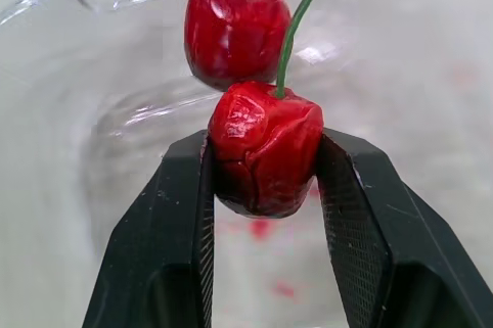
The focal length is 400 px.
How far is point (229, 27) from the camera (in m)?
0.10
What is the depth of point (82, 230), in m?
0.18
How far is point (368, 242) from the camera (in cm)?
6.4
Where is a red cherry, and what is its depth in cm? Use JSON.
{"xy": [235, 29], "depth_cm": 10.0}
